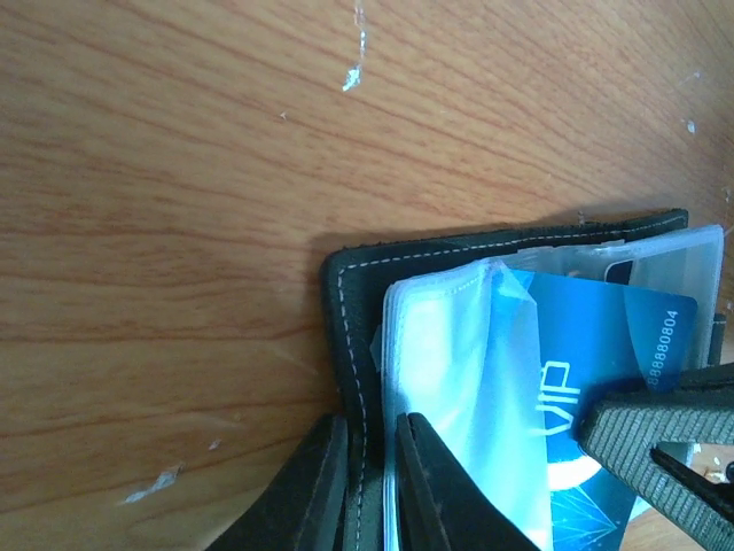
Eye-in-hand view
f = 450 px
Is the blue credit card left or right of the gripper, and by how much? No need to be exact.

6 cm to the right

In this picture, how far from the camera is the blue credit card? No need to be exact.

11 cm

